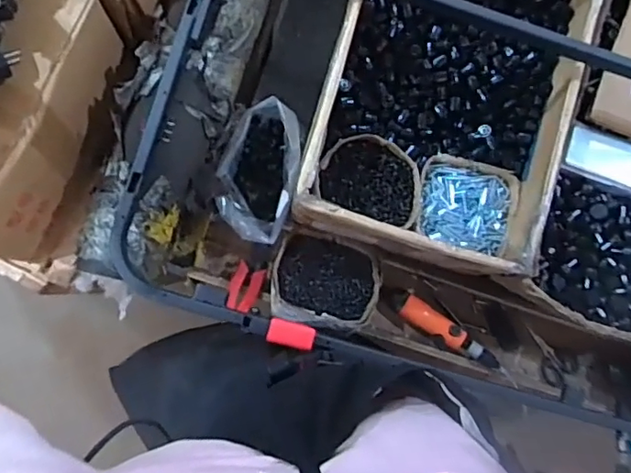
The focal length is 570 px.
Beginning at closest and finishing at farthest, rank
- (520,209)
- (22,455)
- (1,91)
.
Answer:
(22,455) → (1,91) → (520,209)

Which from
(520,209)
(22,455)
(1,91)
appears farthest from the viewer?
(520,209)

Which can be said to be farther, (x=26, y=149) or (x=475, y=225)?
(x=475, y=225)

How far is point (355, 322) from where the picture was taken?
873mm

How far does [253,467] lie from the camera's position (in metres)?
0.34

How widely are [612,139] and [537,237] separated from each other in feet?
0.81

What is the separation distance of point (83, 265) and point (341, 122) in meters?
0.42

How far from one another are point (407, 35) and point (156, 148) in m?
0.44

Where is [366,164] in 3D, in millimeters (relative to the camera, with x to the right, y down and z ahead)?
(80, -112, 888)

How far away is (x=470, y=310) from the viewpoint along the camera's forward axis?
3.201 feet

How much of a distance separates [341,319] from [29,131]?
48.9 centimetres

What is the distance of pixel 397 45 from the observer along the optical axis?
2.950 ft

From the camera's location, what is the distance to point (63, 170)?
2.600 ft

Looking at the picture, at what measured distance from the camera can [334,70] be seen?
0.79 metres

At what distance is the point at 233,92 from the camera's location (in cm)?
79.4

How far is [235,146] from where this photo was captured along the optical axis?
2.820ft

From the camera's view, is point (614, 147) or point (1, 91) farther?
point (614, 147)

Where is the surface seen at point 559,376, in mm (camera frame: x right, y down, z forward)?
(424, 243, 977)

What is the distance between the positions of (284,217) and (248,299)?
0.495 feet

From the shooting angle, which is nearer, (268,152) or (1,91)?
(1,91)

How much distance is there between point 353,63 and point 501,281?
1.432ft

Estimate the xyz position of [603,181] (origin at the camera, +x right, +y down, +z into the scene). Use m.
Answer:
(0.461, -0.089, 0.893)

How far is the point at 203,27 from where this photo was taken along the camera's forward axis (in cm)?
74.0
